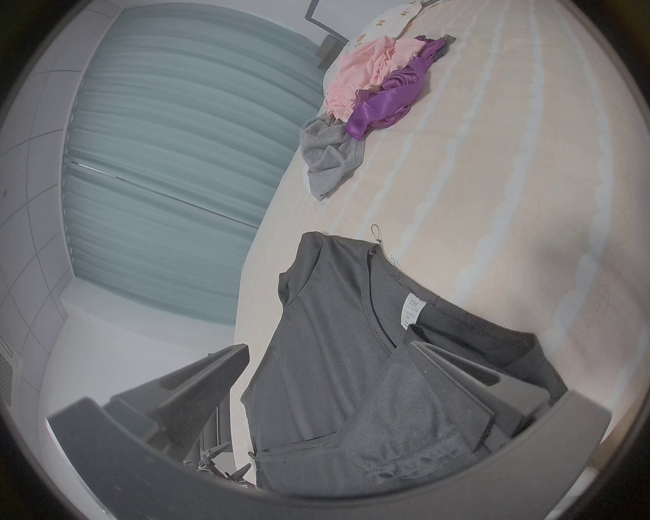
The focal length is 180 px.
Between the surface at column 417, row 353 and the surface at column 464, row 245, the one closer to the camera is the surface at column 417, row 353.
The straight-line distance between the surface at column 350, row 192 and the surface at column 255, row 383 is 0.535 metres.
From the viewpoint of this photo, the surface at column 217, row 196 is 1.365 metres away.
